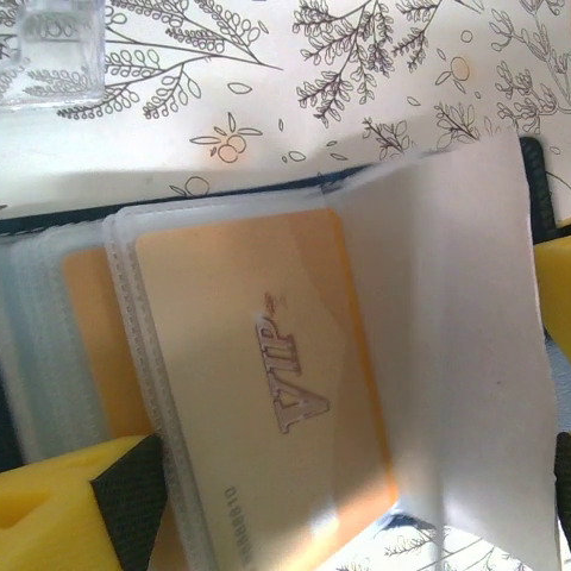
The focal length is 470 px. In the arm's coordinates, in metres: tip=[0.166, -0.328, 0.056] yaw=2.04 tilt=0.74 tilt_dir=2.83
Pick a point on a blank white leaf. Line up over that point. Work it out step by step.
Blank white leaf: at (463, 332)
Where the gripper would land: (315, 435)
Offset right in the picture ≈ 0.022 m
Offset up in the picture ≈ 0.024 m
Picture right, in the arm's axes = (cos(yaw), sin(yaw)) = (cos(2.04), sin(2.04)) = (-0.452, 0.892)
Picture up, in the arm's axes = (-sin(yaw), cos(yaw)) = (-0.892, -0.452)
Move = offset right × picture right + offset up × picture up = 0.022 × (-0.452, 0.892) + 0.024 × (-0.892, -0.452) = (-0.031, 0.009) m
Target = tip + move = (0.166, -0.328) + (-0.031, 0.009) = (0.135, -0.319) m
Distance to move = √((-0.031)² + 0.009²) = 0.032 m
Lined up already (within 0.02 m)? 0.032 ≥ 0.02, so no
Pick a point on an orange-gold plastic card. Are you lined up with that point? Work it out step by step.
Orange-gold plastic card: at (262, 393)
Where the gripper would land: (315, 435)
Offset right in the picture ≈ -0.013 m
Offset up in the picture ≈ 0.011 m
Picture right, in the arm's axes = (cos(yaw), sin(yaw)) = (cos(2.04), sin(2.04)) = (-0.452, 0.892)
Picture up, in the arm's axes = (-sin(yaw), cos(yaw)) = (-0.892, -0.452)
Move = offset right × picture right + offset up × picture up = -0.013 × (-0.452, 0.892) + 0.011 × (-0.892, -0.452) = (-0.004, -0.017) m
Target = tip + move = (0.166, -0.328) + (-0.004, -0.017) = (0.162, -0.345) m
Distance to move = √((-0.004)² + (-0.017)²) = 0.017 m
Lined up (within 0.02 m)? 0.017 < 0.02, so yes
